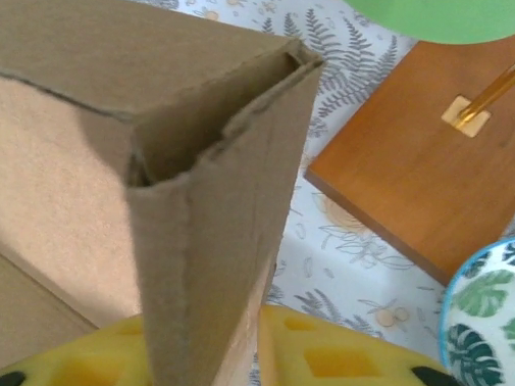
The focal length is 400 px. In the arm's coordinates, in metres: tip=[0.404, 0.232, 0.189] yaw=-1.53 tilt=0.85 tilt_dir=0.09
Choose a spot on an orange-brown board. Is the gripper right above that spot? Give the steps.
Orange-brown board: at (438, 190)
Going straight down, the gripper lands at: (228, 340)
Offset right in the picture ≈ 0.142 m
Offset up in the picture ≈ 0.088 m
Picture right, in the arm's axes = (cos(yaw), sin(yaw)) = (cos(-1.53), sin(-1.53)) = (0.041, -0.999)
Picture up, in the arm's axes = (-sin(yaw), cos(yaw)) = (0.999, 0.041)
Move = offset right · picture right + offset up · picture up = 0.142 · (0.041, -0.999) + 0.088 · (0.999, 0.041) = (0.094, -0.138) m
Target = tip + move = (0.404, 0.232) + (0.094, -0.138) = (0.498, 0.094) m
Distance to move = √(0.094² + (-0.138)²) = 0.167 m
Lined up (within 0.02 m)? 0.167 ≥ 0.02, so no
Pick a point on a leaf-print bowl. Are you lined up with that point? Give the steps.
Leaf-print bowl: at (487, 312)
Going straight down, the gripper lands at: (228, 340)
Offset right in the picture ≈ 0.158 m
Offset up in the picture ≈ 0.013 m
Picture right, in the arm's axes = (cos(yaw), sin(yaw)) = (cos(-1.53), sin(-1.53)) = (0.041, -0.999)
Picture up, in the arm's axes = (-sin(yaw), cos(yaw)) = (0.999, 0.041)
Move = offset right · picture right + offset up · picture up = 0.158 · (0.041, -0.999) + 0.013 · (0.999, 0.041) = (0.019, -0.157) m
Target = tip + move = (0.404, 0.232) + (0.019, -0.157) = (0.423, 0.075) m
Distance to move = √(0.019² + (-0.157)²) = 0.158 m
Lined up (within 0.02 m)? 0.158 ≥ 0.02, so no
